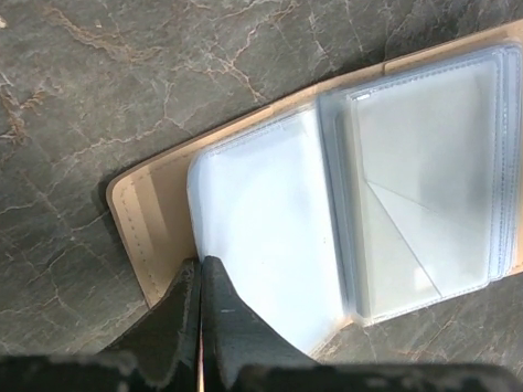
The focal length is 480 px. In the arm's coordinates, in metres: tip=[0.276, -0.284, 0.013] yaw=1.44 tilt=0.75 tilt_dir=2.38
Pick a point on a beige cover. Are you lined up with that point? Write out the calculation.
Beige cover: at (146, 192)
Where the gripper would land if lowered straight down: (193, 261)
Error right in the picture ~ -0.017 m
Error up in the picture ~ 0.026 m
Picture right, in the arm's axes = (cos(yaw), sin(yaw)) = (cos(1.44), sin(1.44)) = (0.130, 0.991)
Picture up, in the arm's axes = (-sin(yaw), cos(yaw)) = (-0.991, 0.130)
Move = error right * picture right + error up * picture up = -0.017 * (0.130, 0.991) + 0.026 * (-0.991, 0.130) = (-0.028, -0.013) m
New position = tip + move = (0.276, -0.284) + (-0.028, -0.013) = (0.248, -0.297) m
Length of the move = sqrt((-0.028)**2 + (-0.013)**2) = 0.031 m
Lined up (within 0.02 m)? 0.031 >= 0.02, so no
